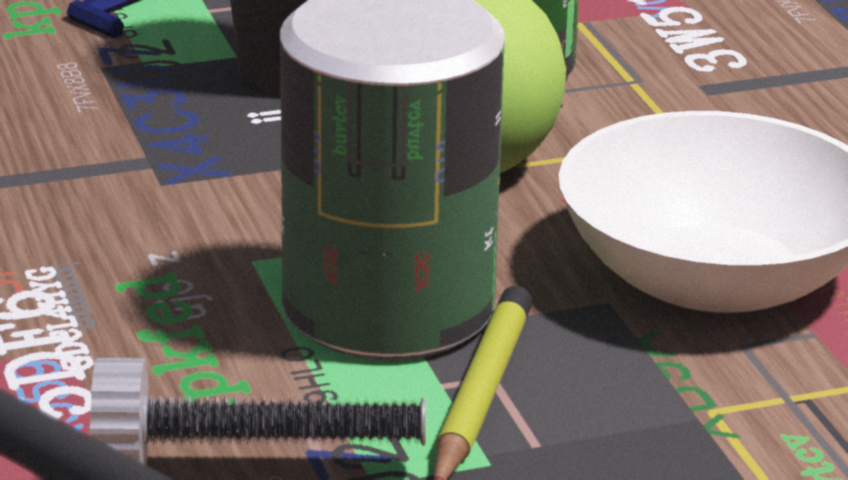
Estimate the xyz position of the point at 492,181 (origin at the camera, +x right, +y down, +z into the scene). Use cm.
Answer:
(2.3, -2.0, 87.1)

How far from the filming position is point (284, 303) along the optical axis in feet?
2.951

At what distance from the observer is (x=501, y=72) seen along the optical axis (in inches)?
33.78

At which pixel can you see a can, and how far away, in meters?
[390, 173], 0.844 meters

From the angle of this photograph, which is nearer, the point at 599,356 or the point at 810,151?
the point at 599,356

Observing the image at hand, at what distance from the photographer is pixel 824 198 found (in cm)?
94.9

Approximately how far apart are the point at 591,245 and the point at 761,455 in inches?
4.27

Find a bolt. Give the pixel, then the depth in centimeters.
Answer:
(145, 420), 80.5 centimeters

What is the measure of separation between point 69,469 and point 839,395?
53.9cm

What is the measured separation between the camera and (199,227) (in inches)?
37.87

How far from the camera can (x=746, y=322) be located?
0.910m

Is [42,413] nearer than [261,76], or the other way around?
[42,413]

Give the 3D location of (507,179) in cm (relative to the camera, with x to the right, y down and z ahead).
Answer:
(3.2, -2.3, 100.0)

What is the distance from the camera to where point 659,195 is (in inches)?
37.95

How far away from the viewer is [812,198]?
3.127 feet

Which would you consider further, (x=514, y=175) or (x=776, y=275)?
(x=514, y=175)

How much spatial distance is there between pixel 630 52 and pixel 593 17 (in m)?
0.038

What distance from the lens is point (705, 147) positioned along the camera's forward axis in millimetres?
970

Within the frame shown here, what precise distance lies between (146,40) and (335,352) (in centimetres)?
26.4
